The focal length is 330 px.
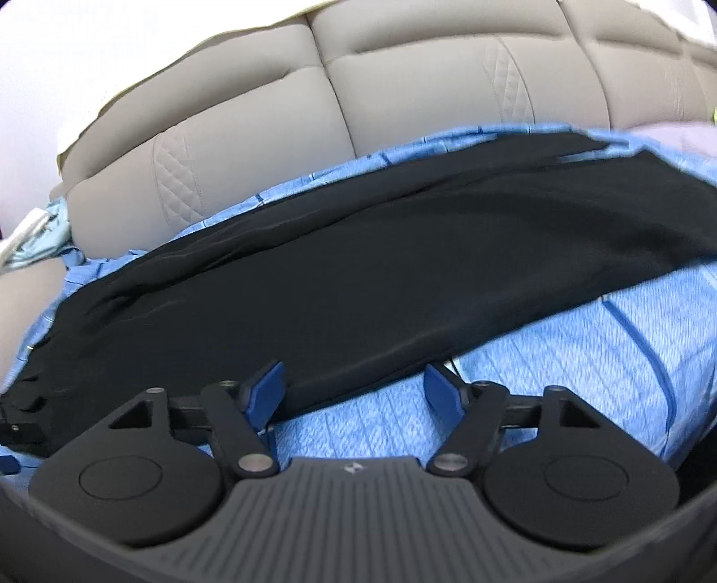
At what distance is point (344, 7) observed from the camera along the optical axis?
51.9cm

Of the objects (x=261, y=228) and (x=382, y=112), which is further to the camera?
(x=382, y=112)

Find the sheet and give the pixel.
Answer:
(583,350)

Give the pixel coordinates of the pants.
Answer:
[380,269]

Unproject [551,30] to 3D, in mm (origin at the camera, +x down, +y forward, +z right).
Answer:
(-637, 535, 472)

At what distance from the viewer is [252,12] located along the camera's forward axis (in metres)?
0.519

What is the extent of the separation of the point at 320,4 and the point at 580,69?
628mm

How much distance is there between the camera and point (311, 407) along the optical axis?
158 mm

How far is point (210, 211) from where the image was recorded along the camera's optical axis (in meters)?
0.589

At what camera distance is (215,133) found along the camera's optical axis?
1.845 feet

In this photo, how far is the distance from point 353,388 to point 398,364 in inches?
1.02

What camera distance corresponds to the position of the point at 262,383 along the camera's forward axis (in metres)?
0.111

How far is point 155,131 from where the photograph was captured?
0.566 metres

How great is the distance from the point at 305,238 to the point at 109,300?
276mm

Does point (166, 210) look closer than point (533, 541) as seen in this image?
No

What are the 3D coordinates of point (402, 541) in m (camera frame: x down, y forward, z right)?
(0.037, 0.038, 0.006)

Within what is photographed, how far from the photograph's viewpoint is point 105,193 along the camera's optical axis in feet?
1.901

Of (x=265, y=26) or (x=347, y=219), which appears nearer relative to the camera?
(x=347, y=219)

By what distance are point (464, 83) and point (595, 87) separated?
38.4cm
